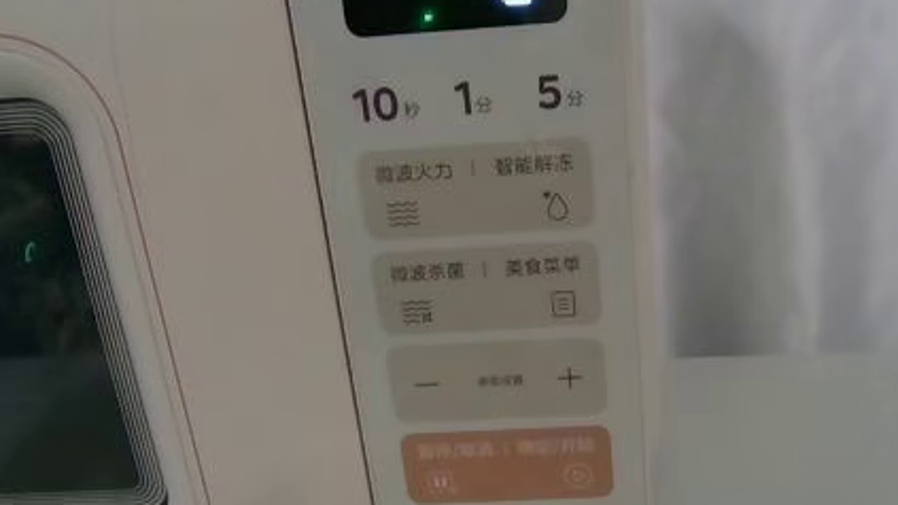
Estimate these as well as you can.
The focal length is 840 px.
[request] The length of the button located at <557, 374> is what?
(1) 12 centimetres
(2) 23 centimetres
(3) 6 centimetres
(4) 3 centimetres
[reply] 3
